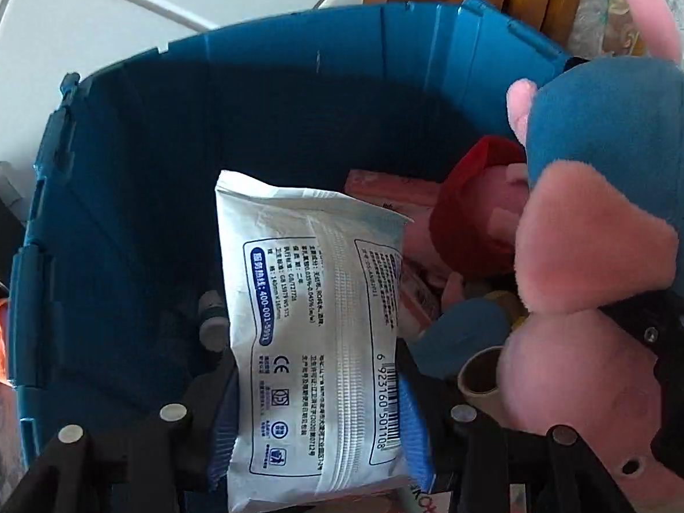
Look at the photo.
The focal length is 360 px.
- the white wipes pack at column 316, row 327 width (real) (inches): 2
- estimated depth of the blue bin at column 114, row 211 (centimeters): 22
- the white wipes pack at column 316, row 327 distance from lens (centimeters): 10
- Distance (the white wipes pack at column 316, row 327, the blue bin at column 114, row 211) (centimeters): 19
